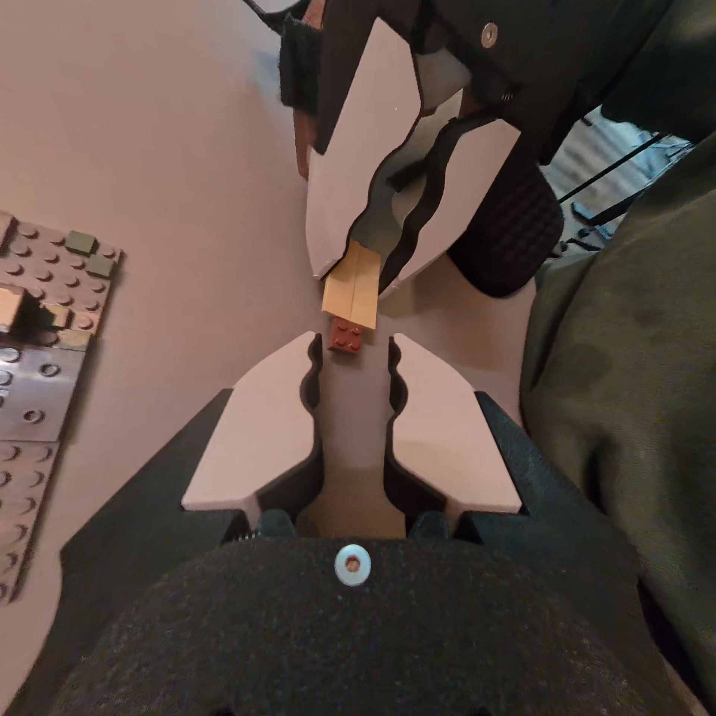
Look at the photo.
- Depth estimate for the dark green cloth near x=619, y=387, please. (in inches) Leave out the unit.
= 7.8
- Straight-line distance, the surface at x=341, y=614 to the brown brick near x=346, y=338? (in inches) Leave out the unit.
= 4.7
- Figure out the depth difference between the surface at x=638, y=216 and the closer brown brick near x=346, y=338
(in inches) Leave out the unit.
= 3.2
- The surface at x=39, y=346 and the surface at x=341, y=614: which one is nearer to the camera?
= surface at x=341, y=614
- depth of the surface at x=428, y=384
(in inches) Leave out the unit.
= 3.8
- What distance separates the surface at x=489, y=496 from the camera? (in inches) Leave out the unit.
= 2.5
